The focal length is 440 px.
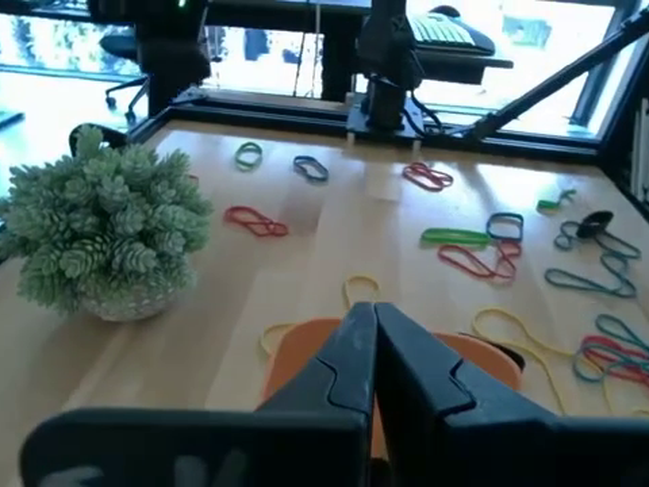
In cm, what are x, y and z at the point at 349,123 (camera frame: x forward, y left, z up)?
(72.2, -4.1, 19.6)

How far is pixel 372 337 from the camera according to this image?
85 millimetres

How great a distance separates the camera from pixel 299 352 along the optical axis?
0.269 meters

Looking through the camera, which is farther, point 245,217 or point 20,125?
point 20,125

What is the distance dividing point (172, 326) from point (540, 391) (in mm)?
299

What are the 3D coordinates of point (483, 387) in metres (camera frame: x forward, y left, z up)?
(0.065, -0.024, -0.021)

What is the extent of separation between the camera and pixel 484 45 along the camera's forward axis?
102.6 centimetres

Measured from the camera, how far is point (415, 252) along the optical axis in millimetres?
477

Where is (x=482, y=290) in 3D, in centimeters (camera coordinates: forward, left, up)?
(43.3, -15.6, -4.6)

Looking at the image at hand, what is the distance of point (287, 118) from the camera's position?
74.1 centimetres

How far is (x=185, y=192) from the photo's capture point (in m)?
0.345

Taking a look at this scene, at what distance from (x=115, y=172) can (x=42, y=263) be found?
0.076m

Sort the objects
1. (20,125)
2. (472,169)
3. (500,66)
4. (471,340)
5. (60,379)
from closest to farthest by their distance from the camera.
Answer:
(471,340), (60,379), (472,169), (500,66), (20,125)

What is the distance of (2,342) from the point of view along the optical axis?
337 mm

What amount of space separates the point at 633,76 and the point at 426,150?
302 millimetres

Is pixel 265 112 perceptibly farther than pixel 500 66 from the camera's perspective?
No

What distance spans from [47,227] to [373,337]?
0.269m

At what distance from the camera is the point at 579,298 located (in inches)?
17.04

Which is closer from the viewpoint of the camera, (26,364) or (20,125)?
(26,364)

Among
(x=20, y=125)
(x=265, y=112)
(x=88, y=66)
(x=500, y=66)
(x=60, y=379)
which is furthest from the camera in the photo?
(x=88, y=66)

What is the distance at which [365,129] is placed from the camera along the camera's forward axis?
2.318 feet

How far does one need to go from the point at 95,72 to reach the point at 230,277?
152.32 inches

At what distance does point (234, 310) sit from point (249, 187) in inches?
8.88
